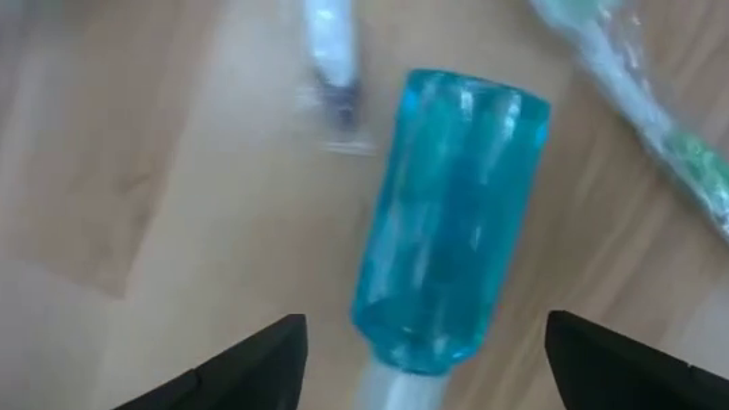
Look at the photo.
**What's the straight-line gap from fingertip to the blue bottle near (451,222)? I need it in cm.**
2.7 cm

